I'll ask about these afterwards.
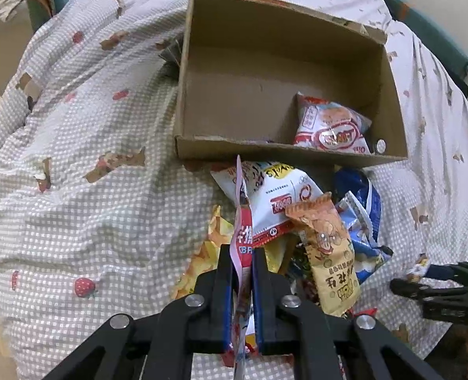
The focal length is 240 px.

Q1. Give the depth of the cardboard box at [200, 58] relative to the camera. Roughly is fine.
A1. The cardboard box at [200, 58] sits 305 millimetres from the camera.

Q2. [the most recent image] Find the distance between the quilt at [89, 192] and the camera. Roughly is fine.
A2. In camera coordinates, the quilt at [89, 192] has a depth of 222 millimetres.

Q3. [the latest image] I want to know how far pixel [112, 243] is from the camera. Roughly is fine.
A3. Relative to the camera, pixel [112, 243] sits at a depth of 209 millimetres.

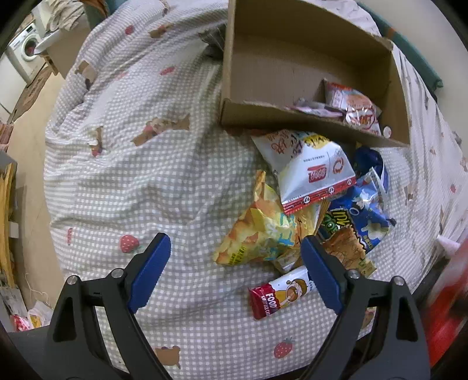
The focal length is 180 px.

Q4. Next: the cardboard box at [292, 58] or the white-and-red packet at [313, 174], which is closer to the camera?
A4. Between the white-and-red packet at [313, 174] and the cardboard box at [292, 58], the nearer to the camera turns out to be the white-and-red packet.

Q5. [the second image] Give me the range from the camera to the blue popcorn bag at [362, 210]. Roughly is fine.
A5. The depth of the blue popcorn bag at [362, 210] is 152 millimetres.

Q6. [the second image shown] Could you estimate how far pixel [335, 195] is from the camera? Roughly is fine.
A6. Pixel [335, 195] lies at roughly 167 millimetres from the camera.

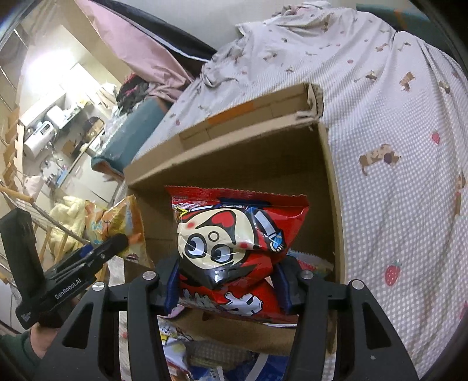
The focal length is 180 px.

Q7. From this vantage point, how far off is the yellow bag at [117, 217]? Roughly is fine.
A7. From the viewpoint of this photo, the yellow bag at [117, 217] is 169 millimetres away.

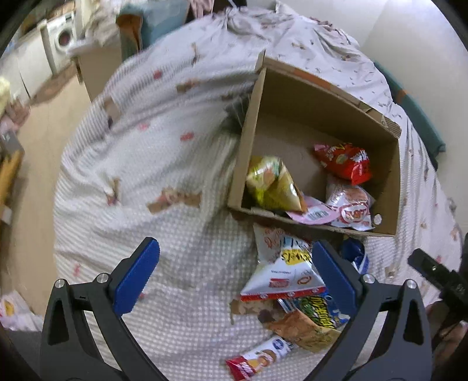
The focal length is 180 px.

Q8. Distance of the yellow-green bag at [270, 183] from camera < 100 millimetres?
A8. No.

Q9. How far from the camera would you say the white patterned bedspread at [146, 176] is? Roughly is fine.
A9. The range from the camera to the white patterned bedspread at [146, 176] is 241 millimetres.

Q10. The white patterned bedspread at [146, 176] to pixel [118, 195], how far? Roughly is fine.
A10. A straight line from the white patterned bedspread at [146, 176] to pixel [118, 195] would be 52 millimetres long.

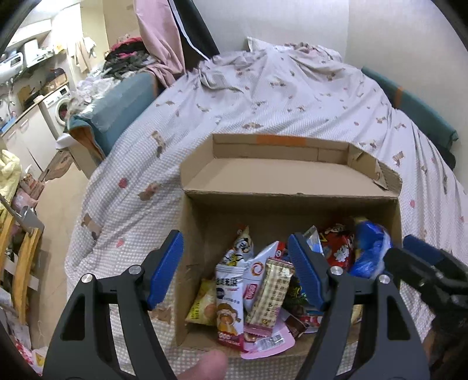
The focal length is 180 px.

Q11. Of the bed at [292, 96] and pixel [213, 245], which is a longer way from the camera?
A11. Of the pair the bed at [292, 96] and pixel [213, 245], the one farther out is the bed at [292, 96].

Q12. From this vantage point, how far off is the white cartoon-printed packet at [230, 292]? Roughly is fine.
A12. From the viewpoint of this photo, the white cartoon-printed packet at [230, 292] is 162 millimetres away.

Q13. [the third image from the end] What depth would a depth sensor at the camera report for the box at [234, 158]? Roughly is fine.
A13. The estimated depth of the box at [234, 158] from the camera is 182 millimetres.

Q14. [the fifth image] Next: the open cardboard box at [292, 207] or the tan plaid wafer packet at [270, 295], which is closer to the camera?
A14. Of the open cardboard box at [292, 207] and the tan plaid wafer packet at [270, 295], the one in front from the camera's view is the tan plaid wafer packet.

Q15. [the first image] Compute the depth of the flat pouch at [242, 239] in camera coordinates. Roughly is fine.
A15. The estimated depth of the flat pouch at [242, 239] from the camera is 113 millimetres.

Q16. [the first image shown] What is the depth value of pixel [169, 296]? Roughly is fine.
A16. From the lens, pixel [169, 296] is about 200 millimetres away.

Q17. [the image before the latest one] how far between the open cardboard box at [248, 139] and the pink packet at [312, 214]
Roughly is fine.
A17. The direct distance between the open cardboard box at [248, 139] and the pink packet at [312, 214] works out to 114 millimetres.

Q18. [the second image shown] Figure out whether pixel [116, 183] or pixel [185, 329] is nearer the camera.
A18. Depth-wise, of pixel [185, 329] and pixel [116, 183], the nearer is pixel [185, 329].

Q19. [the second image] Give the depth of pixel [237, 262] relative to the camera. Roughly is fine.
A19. The camera sees pixel [237, 262] at a depth of 145 millimetres.

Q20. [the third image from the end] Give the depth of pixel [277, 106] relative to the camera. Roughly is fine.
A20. Pixel [277, 106] sits 273 millimetres from the camera.

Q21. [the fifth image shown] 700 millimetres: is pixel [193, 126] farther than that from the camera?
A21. No.

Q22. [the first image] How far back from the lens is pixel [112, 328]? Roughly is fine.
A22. Measured from the camera, pixel [112, 328] is 61 millimetres away.

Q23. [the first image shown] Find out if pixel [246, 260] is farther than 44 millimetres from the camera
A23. Yes.

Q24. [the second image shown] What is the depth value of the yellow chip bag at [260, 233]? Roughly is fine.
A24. Looking through the camera, the yellow chip bag at [260, 233] is about 136 millimetres away.

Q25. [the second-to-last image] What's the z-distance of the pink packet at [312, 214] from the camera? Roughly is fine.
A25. Measured from the camera, the pink packet at [312, 214] is 200 millimetres away.

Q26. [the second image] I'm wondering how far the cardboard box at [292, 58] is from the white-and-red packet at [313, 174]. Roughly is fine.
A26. The white-and-red packet at [313, 174] and the cardboard box at [292, 58] are 220 millimetres apart.

